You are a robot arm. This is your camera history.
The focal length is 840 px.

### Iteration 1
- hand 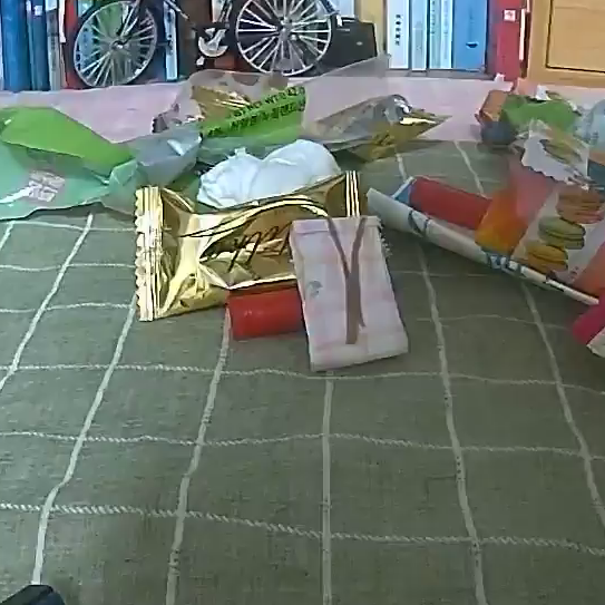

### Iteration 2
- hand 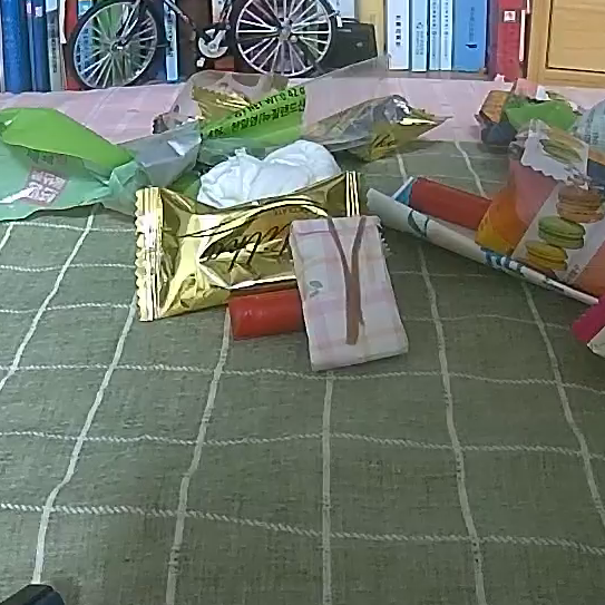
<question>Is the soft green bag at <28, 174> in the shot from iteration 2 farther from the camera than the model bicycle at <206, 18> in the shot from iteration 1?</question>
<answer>no</answer>
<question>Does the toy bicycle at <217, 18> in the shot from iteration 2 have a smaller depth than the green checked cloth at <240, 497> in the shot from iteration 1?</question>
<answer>no</answer>
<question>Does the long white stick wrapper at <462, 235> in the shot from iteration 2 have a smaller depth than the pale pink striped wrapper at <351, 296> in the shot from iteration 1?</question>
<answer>no</answer>
